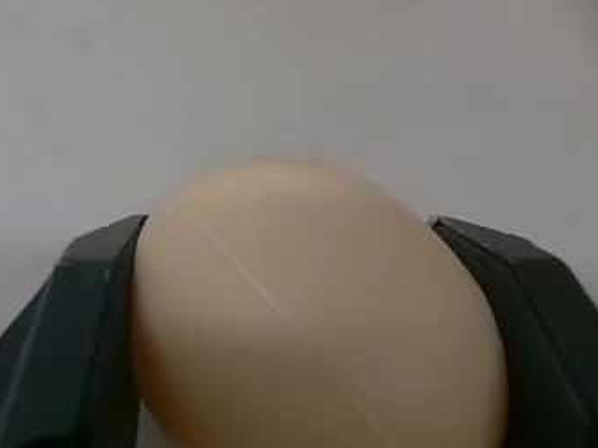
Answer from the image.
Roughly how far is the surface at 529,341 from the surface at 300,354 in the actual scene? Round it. 1 in
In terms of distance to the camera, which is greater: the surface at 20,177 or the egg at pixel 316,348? the surface at 20,177
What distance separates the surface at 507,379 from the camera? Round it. 3 in
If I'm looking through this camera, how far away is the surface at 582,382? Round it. 3 in
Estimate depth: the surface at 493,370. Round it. 3 in
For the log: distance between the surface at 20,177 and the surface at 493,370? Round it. 3 in
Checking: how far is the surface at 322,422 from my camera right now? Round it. 3 in
